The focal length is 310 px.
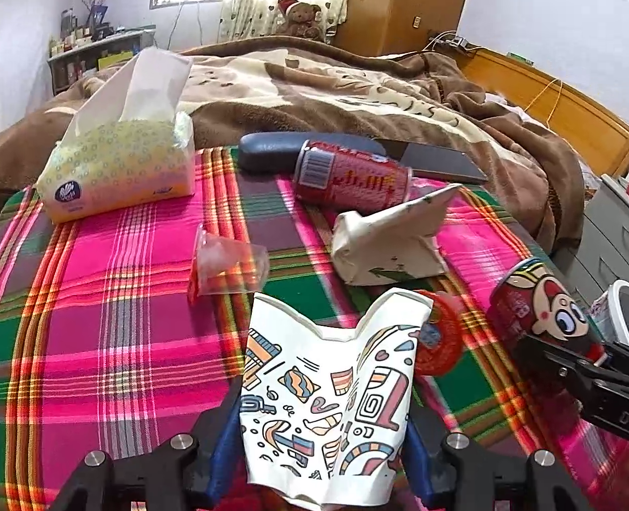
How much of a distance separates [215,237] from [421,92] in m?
1.26

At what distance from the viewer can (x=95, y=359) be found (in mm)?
126

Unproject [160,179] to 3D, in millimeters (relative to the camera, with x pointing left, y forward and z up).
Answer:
(117, 213, 62)

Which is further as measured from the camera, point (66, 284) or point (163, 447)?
point (66, 284)

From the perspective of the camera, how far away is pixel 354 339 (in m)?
0.12

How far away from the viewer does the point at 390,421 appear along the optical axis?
8.1cm

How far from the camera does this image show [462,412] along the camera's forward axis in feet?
0.45

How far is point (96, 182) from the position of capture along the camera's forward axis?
0.19 metres

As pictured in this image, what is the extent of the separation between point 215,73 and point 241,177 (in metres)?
0.81

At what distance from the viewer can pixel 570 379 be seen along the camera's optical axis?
11.1 centimetres

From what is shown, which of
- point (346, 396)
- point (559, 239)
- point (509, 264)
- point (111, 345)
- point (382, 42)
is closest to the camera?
point (346, 396)

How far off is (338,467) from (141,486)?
5.9 centimetres

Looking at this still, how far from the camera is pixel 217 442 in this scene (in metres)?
0.07

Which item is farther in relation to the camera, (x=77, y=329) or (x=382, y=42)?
(x=382, y=42)

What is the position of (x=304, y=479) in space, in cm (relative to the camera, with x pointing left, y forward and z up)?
(0.4, 7.9, -7.0)

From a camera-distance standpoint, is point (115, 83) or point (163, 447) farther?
point (115, 83)

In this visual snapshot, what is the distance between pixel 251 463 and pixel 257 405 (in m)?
0.02

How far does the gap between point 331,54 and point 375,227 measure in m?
1.40

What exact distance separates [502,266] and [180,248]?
0.26 meters

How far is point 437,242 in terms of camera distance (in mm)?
236

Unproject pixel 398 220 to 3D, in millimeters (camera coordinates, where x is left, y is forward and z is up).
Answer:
(-47, 170, 20)

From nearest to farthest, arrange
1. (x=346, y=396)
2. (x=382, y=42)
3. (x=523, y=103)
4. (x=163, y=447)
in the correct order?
1. (x=163, y=447)
2. (x=346, y=396)
3. (x=523, y=103)
4. (x=382, y=42)

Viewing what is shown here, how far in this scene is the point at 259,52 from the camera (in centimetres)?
113.4
